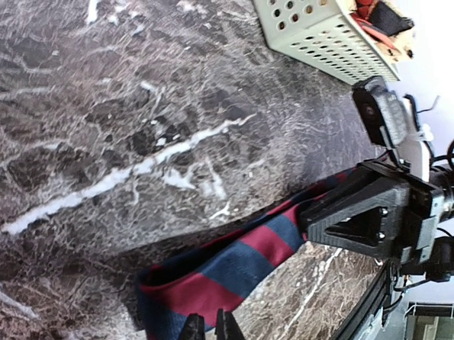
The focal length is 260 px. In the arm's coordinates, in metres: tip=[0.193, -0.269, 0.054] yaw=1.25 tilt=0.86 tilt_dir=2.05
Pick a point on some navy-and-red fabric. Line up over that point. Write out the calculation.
Navy-and-red fabric: at (212, 277)
Spot straight below the gripper: (176, 307)
Gap right in the image ≈ 0.022 m
Gap up in the image ≈ 0.012 m
Image right, in the arm's axes = (cos(yaw), sin(yaw)) = (cos(1.25), sin(1.25)) = (0.315, 0.949)
Image up, in the arm's axes = (-sin(yaw), cos(yaw)) = (-0.949, 0.315)
Move = gap right * image right + gap up * image up = 0.022 * (0.315, 0.949) + 0.012 * (-0.949, 0.315) = (-0.004, 0.025) m
Target = tip + move = (0.193, -0.269) + (-0.004, 0.025) = (0.189, -0.244) m
Distance to move = sqrt((-0.004)^2 + 0.025^2) = 0.025 m
Lined up before moving (within 0.02 m)? 0.025 >= 0.02, so no
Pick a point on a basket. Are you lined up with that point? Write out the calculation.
Basket: at (317, 32)
Spot straight below the gripper: (176, 307)
Gap right in the image ≈ 0.112 m
Gap up in the image ≈ 0.192 m
Image right, in the arm's axes = (cos(yaw), sin(yaw)) = (cos(1.25), sin(1.25)) = (0.315, 0.949)
Image up, in the arm's axes = (-sin(yaw), cos(yaw)) = (-0.949, 0.315)
Move = gap right * image right + gap up * image up = 0.112 * (0.315, 0.949) + 0.192 * (-0.949, 0.315) = (-0.147, 0.167) m
Target = tip + move = (0.193, -0.269) + (-0.147, 0.167) = (0.046, -0.102) m
Distance to move = sqrt((-0.147)^2 + 0.167^2) = 0.222 m
Lined up (within 0.02 m)? 0.222 >= 0.02, so no
